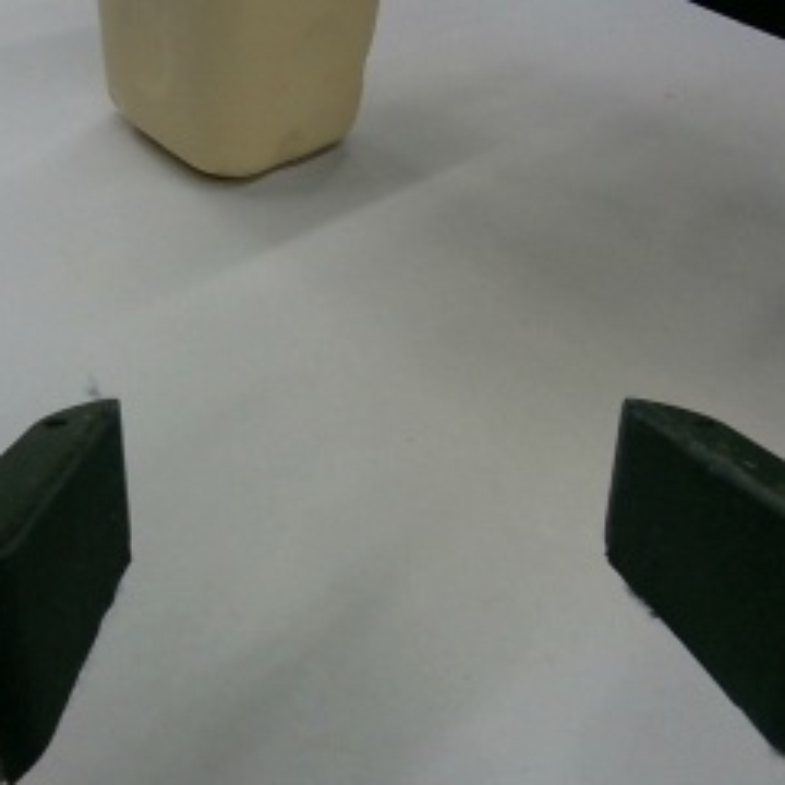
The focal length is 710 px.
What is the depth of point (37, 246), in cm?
23.8
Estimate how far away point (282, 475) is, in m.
0.189
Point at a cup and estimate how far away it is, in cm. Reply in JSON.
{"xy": [240, 76], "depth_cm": 23.5}
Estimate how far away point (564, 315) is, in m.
0.248
